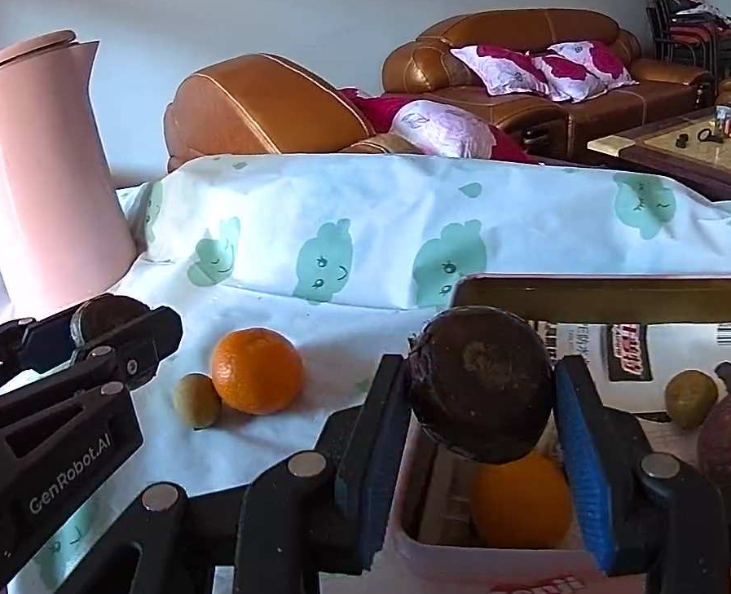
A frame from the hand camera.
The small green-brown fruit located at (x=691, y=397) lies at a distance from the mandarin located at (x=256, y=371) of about 0.195 metres.
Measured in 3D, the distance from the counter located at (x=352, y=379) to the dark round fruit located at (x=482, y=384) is 0.155 metres.
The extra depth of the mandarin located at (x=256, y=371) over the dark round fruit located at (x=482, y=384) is 0.123 metres.
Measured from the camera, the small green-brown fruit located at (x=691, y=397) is 0.176 metres away.
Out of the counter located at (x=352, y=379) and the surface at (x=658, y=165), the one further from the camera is the surface at (x=658, y=165).
